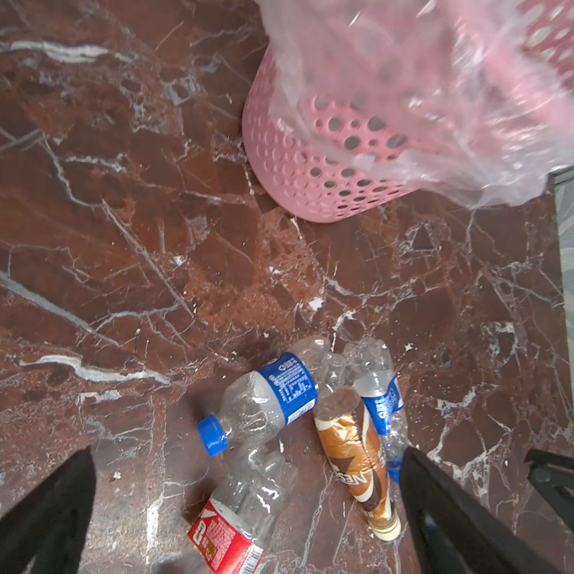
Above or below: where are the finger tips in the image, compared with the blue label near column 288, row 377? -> The finger tips appear below the blue label near column 288, row 377 in the image.
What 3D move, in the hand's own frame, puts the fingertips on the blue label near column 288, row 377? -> You'd move 4.2 cm to the right, 12.1 cm down and 17.5 cm forward.
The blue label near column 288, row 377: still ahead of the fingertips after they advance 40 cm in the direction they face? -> no
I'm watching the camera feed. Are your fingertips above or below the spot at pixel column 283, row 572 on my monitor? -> The fingertips appear above the spot at pixel column 283, row 572 in the picture.
